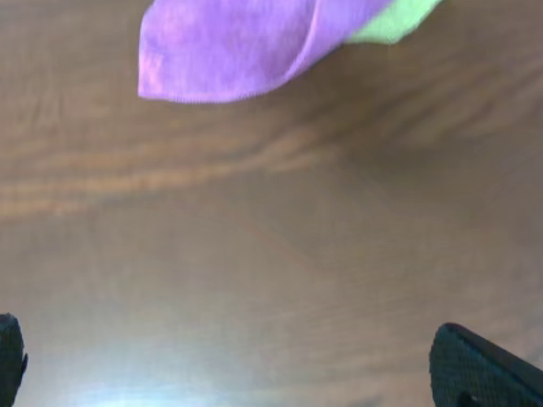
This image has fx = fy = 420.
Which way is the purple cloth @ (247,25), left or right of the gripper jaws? right
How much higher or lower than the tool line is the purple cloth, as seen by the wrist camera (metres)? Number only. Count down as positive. -0.058
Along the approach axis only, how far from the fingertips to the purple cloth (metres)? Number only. 0.266
